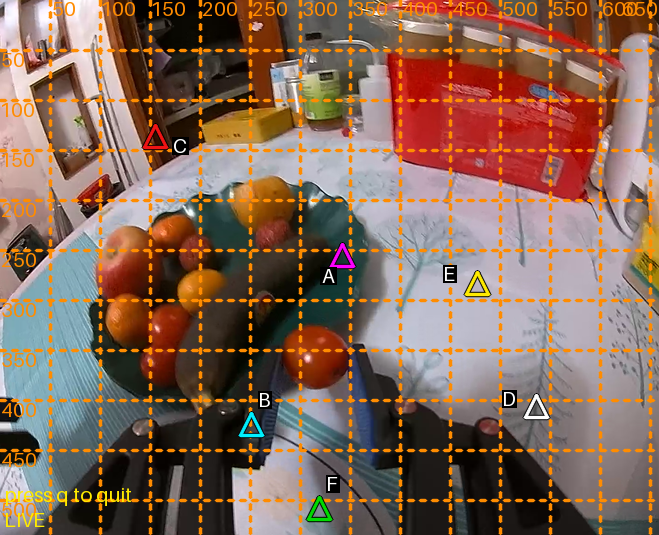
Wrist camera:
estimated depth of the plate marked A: 8.3 inches
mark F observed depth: 4.1 inches
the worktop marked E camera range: 7.8 inches
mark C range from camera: 39.1 inches
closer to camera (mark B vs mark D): Mark B
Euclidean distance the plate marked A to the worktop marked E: 4.2 inches
